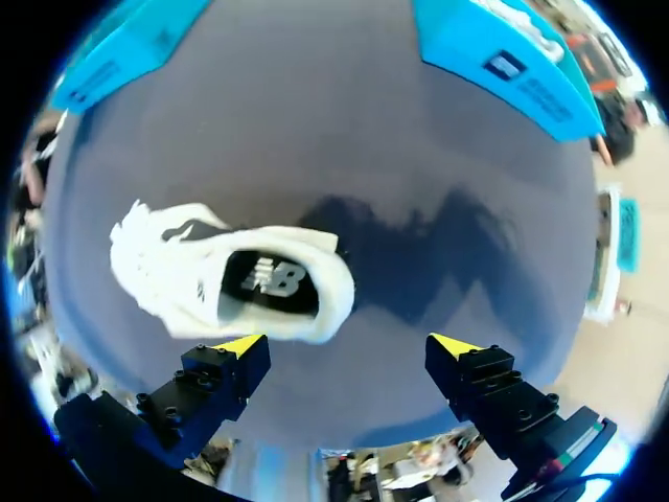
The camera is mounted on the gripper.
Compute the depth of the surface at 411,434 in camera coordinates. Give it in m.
0.30 metres.
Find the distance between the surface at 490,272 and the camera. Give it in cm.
27 centimetres.
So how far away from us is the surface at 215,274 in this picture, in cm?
13 centimetres.
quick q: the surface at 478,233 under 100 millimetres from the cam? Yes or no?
No.
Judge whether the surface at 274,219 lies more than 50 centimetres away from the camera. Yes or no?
No.
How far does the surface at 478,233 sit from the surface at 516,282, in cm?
13 centimetres.
